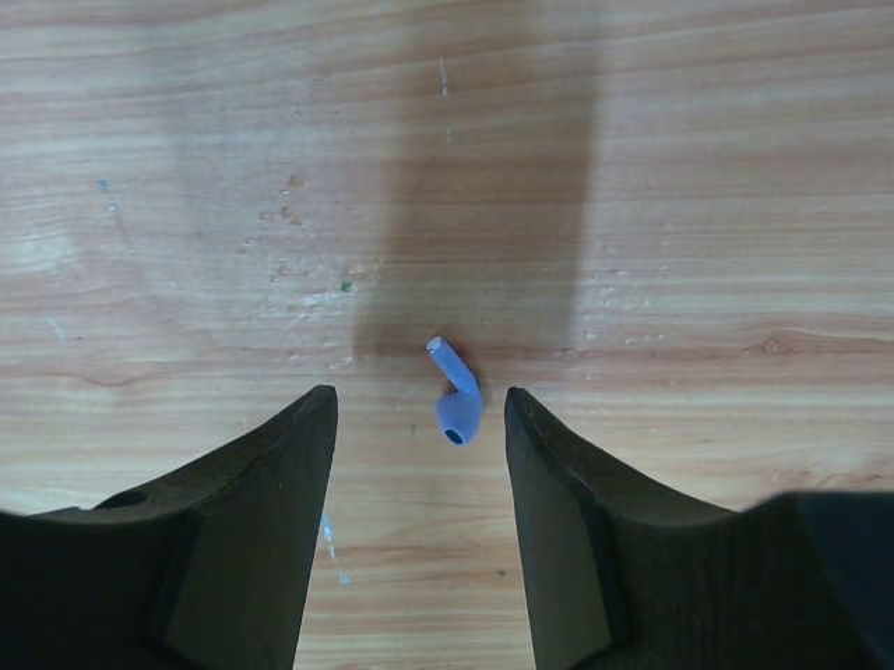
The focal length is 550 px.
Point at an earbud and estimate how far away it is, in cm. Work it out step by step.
Position in the image: (461, 408)
Edges: (450, 346), (464, 444)
Size in pixels = sqrt((464 - 450)**2 + (444 - 346)**2) = 99 px
Actual size ~ 3.0 cm
Depth = focal length * actual size / size in pixels = 550 * 3.0 / 99 = 16.7 cm
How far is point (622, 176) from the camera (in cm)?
13.4
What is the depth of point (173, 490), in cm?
7.9
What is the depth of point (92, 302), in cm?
15.8
